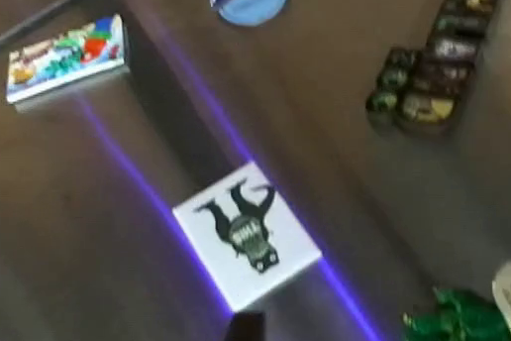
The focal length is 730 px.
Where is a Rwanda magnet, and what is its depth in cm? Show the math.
Location: (254, 245)
Opposite edges: (202, 263), (287, 208)
Size in the image = √((287 − 202)² + (263 − 208)²) = 101 px
Real size ≈ 5.3 cm
Depth = focal length × real size / size in the image = 730 × 5.3 / 101 = 38.3 cm
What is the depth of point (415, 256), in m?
0.35
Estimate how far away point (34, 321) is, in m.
0.39
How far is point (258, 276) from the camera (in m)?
0.37
